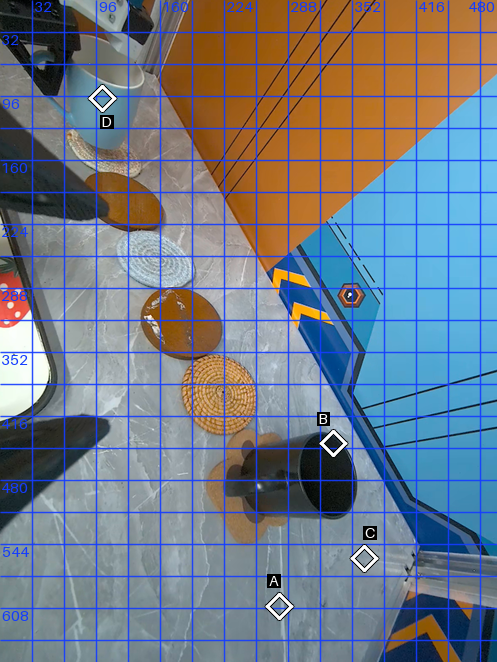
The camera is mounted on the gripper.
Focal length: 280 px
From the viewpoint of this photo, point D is 35.1 centimeters away.
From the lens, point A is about 31.5 centimeters away.
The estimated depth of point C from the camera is 40.0 centimeters.
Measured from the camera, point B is 32.4 centimeters away.
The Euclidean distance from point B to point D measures 49.9 centimeters.
